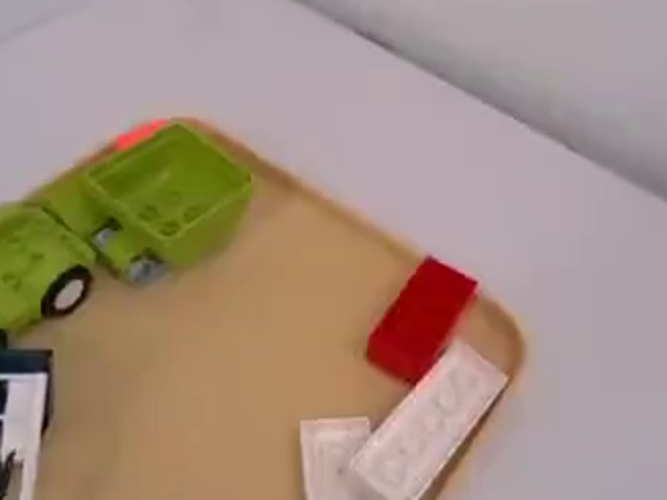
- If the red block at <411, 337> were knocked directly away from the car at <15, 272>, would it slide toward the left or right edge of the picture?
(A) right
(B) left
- A
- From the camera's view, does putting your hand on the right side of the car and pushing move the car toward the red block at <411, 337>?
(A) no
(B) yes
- A
